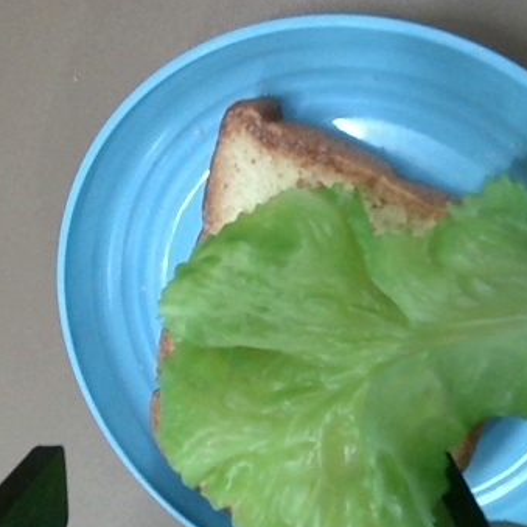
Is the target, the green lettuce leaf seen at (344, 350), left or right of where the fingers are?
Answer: right
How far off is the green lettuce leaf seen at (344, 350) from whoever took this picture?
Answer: 13.4 cm
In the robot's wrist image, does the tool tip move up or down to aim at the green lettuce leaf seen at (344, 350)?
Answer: up
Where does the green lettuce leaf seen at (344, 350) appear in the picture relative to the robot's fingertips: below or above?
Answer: above
